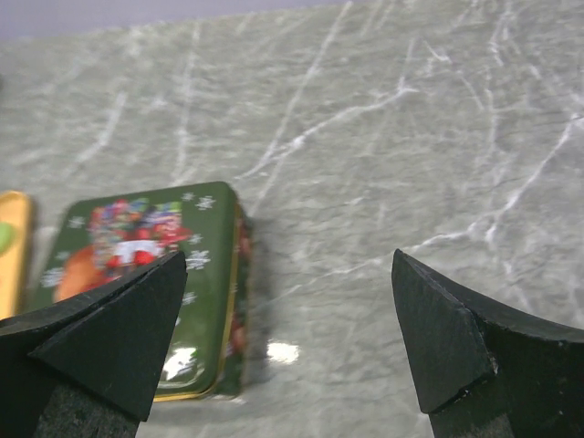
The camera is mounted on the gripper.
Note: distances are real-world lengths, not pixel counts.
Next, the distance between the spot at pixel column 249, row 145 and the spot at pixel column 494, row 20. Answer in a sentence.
The distance separating the spot at pixel column 249, row 145 and the spot at pixel column 494, row 20 is roughly 34.7 centimeters.
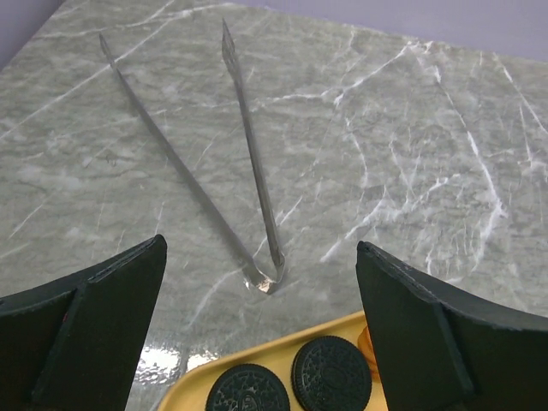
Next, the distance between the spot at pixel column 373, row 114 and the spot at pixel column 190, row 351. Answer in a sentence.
The distance separating the spot at pixel column 373, row 114 and the spot at pixel column 190, row 351 is roughly 27.7 centimeters.
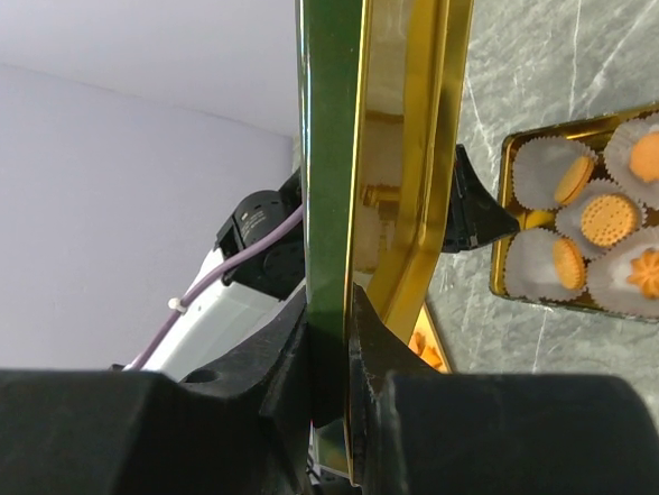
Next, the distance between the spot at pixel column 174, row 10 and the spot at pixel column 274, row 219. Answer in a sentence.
The distance separating the spot at pixel column 174, row 10 and the spot at pixel column 274, row 219 is roughly 54.9 centimeters.
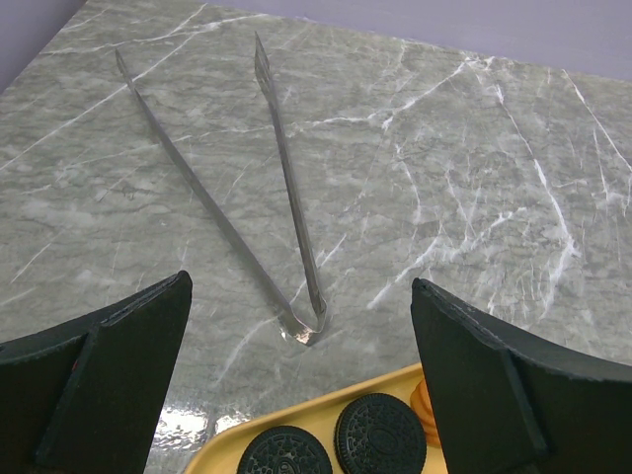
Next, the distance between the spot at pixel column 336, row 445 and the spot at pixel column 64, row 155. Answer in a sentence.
The distance separating the spot at pixel column 336, row 445 and the spot at pixel column 64, row 155 is roughly 27.5 centimeters.
